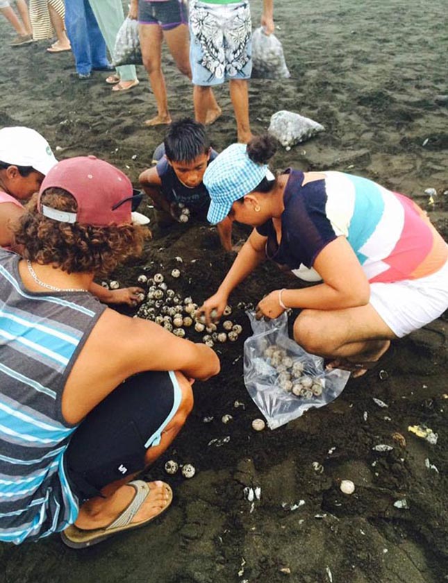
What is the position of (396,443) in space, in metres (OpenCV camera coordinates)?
(0.78, 0.69, 2.07)

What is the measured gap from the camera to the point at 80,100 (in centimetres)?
558

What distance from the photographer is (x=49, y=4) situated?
678 cm

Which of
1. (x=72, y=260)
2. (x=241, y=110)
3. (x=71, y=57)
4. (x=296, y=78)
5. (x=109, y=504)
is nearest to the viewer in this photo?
(x=72, y=260)

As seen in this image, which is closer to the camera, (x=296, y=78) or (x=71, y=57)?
(x=296, y=78)

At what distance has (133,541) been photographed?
6.22 feet

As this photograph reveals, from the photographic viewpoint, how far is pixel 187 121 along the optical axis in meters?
2.74

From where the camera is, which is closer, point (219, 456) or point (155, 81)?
point (219, 456)

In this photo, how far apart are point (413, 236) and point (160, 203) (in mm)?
1971

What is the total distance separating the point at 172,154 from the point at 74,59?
537 centimetres

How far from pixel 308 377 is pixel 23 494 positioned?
1.37m

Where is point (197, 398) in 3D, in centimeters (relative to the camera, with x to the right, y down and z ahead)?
(-14, 56, 241)

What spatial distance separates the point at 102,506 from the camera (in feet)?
6.04

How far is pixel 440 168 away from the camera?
376 centimetres

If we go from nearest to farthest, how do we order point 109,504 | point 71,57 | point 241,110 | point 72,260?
point 72,260, point 109,504, point 241,110, point 71,57

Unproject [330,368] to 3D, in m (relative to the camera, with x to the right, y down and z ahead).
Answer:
(0.56, 0.40, 2.39)

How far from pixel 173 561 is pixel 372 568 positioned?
0.76m

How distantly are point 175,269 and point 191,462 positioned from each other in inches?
53.0

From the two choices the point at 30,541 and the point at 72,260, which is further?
the point at 30,541

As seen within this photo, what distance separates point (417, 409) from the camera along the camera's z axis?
2215 mm

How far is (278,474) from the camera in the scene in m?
2.04

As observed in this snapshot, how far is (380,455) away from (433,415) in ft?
1.13

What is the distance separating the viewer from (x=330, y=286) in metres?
1.96
